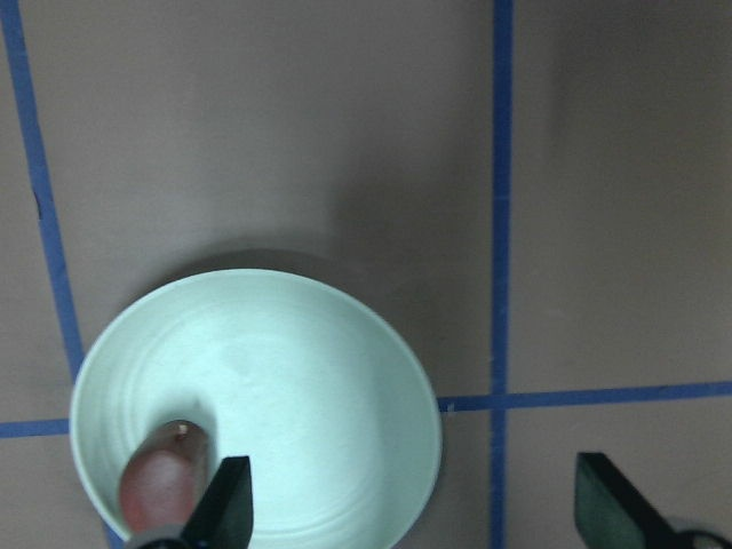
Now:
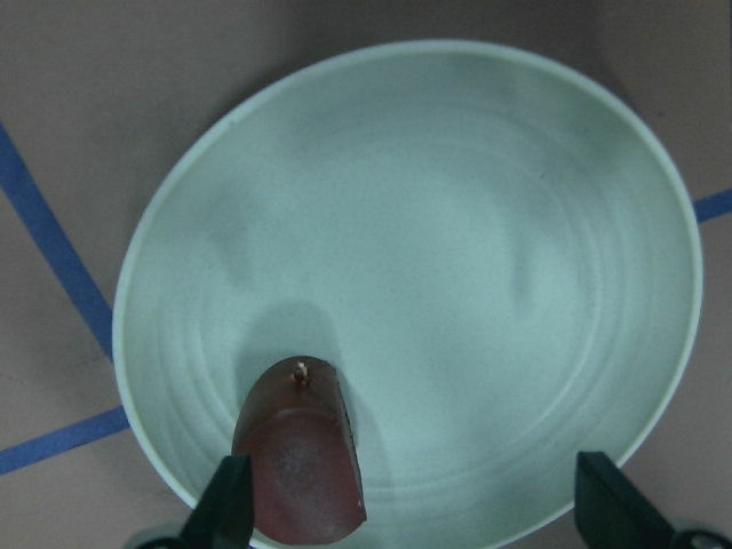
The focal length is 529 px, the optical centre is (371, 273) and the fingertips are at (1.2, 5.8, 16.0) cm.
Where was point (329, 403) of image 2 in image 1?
[189, 455]
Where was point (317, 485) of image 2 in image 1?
[167, 503]
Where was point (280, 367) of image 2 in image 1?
[172, 424]
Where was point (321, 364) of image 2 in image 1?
[198, 430]
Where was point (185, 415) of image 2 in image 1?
[106, 436]
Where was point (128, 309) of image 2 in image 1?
[92, 364]
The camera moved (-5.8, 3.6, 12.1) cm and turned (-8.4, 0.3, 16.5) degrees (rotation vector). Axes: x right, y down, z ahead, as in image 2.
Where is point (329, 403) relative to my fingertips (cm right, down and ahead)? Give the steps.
Match in image 1: (189, 455)
Lens distortion: small
Without the rotation = (189, 455) rotated by (8.4, -0.3, -16.5) degrees = (240, 415)
Shift in x = 240 - 329 = -89 px
Pixels from centre = 240 - 371 = -131 px
Depth = (focal length * move right - pixels from centre * move ahead) / shift = (529 * (-5.8) - (-131) * 12.1) / (-89) = (-3068.2 - (-1585.1)) / (-89) = -1483.1 / (-89) = 16.7 cm
Right of the camera = (x - centre x) * depth / focal length = (329 - 371) * 16.7 / 529 = -1.3 cm
Down from the camera = (y - centre y) * depth / focal length = (403 - 273) * 16.7 / 529 = 4.1 cm
Offset = (right, down, depth) - fingertips = (-1.3, 4.1, 16.7) - (1.2, 5.8, 16.0) = (-2.5, -1.7, 0.7) cm
Between the fingers? maybe
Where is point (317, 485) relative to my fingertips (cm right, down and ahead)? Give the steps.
Match in image 1: (167, 503)
Lens distortion: small
Without the rotation = (167, 503) rotated by (8.4, -0.3, -16.5) degrees = (235, 462)
Shift in x = 235 - 317 = -82 px
Pixels from centre = 235 - 371 = -136 px
Depth = (focal length * move right - pixels from centre * move ahead) / shift = (529 * (-5.8) - (-136) * 12.1) / (-82) = (-3068.2 - (-1645.6)) / (-82) = -1422.6 / (-82) = 17.3 cm
Right of the camera = (x - centre x) * depth / focal length = (317 - 371) * 17.3 / 529 = -1.8 cm
Down from the camera = (y - centre y) * depth / focal length = (485 - 273) * 17.3 / 529 = 6.9 cm
Offset = (right, down, depth) - fingertips = (-1.8, 6.9, 17.3) - (1.2, 5.8, 16.0) = (-3.0, 1.1, 1.3) cm
Between the fingers? maybe
